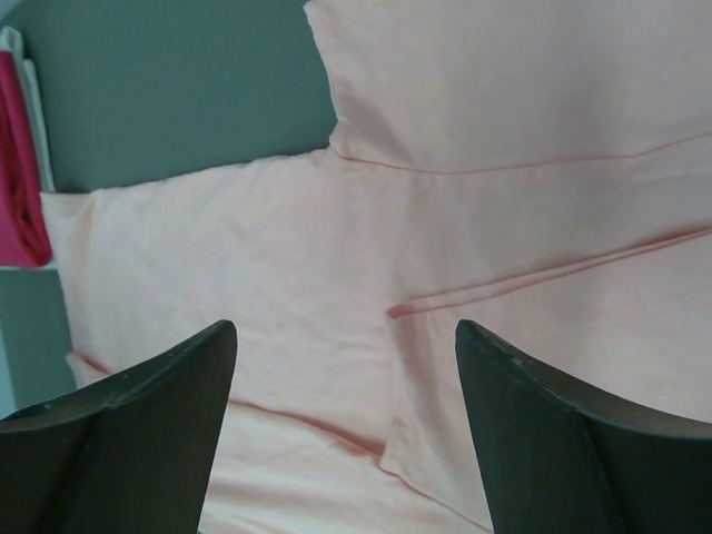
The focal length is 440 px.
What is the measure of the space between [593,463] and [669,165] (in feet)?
0.488

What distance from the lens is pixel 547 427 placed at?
81 millimetres

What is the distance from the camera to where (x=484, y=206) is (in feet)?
0.682

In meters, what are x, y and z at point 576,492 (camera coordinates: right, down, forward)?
(0.036, 0.036, 0.071)

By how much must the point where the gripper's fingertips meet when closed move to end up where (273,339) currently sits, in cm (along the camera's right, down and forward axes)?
(-5.3, 2.8, 15.2)

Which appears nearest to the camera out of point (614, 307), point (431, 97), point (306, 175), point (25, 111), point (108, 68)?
point (614, 307)

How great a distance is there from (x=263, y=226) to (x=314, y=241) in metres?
0.044

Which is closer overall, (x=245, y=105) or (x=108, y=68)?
(x=245, y=105)

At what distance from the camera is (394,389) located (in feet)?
0.822

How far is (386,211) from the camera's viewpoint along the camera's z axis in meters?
0.238

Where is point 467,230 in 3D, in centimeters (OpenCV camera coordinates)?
(5.5, -2.0, 21.4)

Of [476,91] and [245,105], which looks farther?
[245,105]

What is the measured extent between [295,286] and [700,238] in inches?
8.21

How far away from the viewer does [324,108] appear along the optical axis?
0.251m

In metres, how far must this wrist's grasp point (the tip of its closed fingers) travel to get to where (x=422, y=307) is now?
0.094

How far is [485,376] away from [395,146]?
0.482 ft

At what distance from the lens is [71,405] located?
7.7 cm

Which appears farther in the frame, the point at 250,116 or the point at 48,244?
the point at 48,244

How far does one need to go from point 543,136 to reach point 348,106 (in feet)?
0.346

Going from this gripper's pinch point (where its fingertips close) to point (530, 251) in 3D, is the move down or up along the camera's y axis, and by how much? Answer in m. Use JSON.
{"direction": "up", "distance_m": 0.029}

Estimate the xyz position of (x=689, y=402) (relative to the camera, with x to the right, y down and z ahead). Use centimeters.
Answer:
(13.2, 5.2, 17.1)

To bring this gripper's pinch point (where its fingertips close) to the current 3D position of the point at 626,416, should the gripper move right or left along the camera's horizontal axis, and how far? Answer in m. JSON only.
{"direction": "right", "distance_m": 0.050}

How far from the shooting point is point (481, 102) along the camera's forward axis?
0.663ft

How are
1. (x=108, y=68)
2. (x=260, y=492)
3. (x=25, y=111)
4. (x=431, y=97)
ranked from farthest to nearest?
(x=25, y=111)
(x=108, y=68)
(x=260, y=492)
(x=431, y=97)

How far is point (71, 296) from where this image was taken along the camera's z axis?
0.464 m

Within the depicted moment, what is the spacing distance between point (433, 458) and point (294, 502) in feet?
0.423

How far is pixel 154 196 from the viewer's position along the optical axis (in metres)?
0.354
